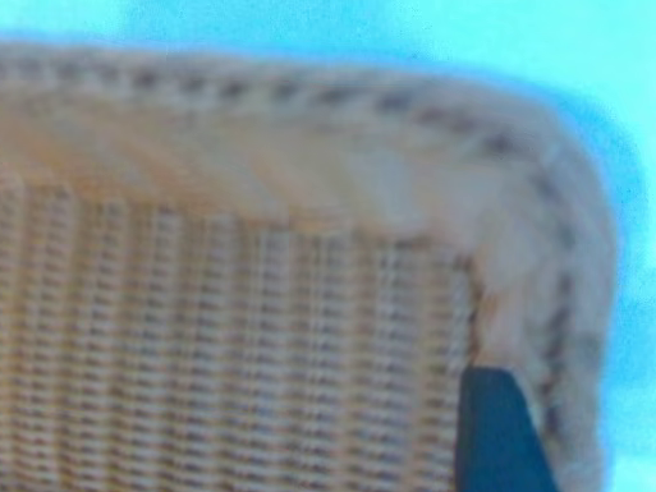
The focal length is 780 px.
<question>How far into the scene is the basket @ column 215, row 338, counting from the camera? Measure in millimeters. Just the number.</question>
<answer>265</answer>
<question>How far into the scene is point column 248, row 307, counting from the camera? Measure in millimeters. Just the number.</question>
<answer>260</answer>
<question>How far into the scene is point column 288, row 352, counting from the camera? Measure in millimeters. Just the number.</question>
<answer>255</answer>
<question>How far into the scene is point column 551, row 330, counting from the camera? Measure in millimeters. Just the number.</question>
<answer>229</answer>
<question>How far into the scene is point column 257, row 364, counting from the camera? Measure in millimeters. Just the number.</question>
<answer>260</answer>
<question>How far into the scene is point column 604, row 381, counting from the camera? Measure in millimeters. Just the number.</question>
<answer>228</answer>
